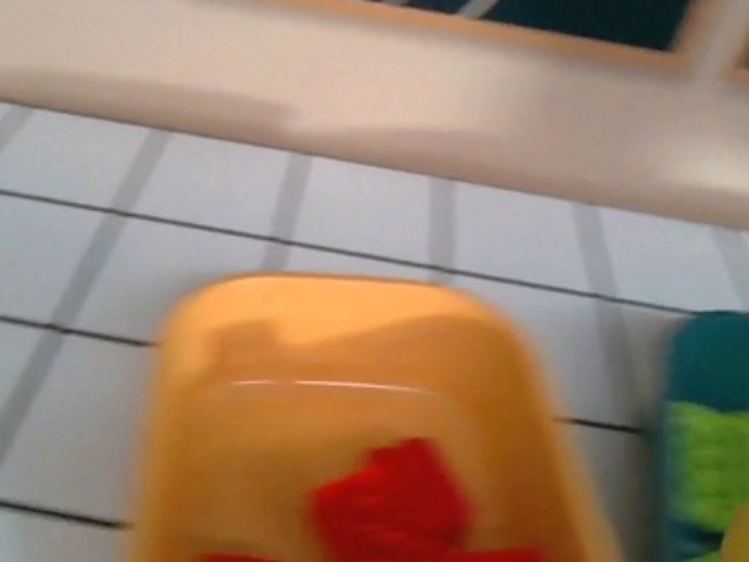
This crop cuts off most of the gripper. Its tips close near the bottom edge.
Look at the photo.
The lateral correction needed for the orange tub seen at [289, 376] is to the left.
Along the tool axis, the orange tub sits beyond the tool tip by 10 inches.
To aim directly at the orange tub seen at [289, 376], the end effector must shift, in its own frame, down.
